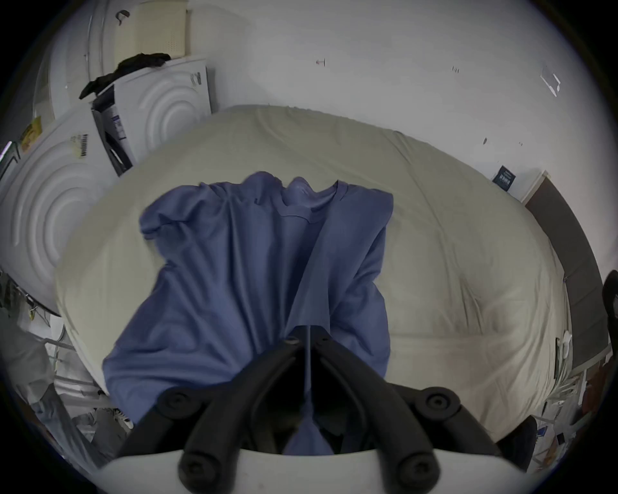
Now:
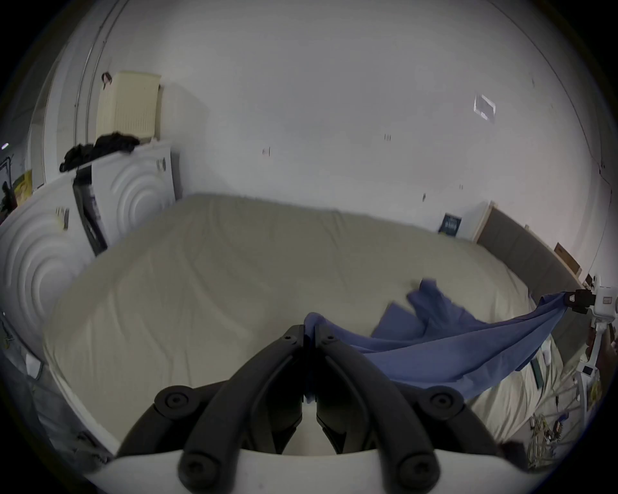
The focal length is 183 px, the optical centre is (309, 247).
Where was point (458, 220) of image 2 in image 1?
[512, 177]
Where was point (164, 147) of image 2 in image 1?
[199, 61]
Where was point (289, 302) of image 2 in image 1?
hidden
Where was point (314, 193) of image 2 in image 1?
[373, 111]
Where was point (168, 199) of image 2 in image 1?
[203, 112]
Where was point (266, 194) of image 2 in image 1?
[319, 107]
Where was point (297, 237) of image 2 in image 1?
[367, 147]
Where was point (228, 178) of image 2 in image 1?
[274, 89]
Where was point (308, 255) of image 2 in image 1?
[384, 165]
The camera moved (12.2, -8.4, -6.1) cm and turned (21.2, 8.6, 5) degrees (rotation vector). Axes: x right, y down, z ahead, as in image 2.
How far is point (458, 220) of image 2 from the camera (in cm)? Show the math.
Same point in image 1: (512, 177)
Lens distortion: too large to triangulate
Estimated depth ≈ 102.6 cm
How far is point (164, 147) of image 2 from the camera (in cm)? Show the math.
Same point in image 1: (199, 61)
Lens distortion: too large to triangulate
Estimated depth ≈ 72.4 cm
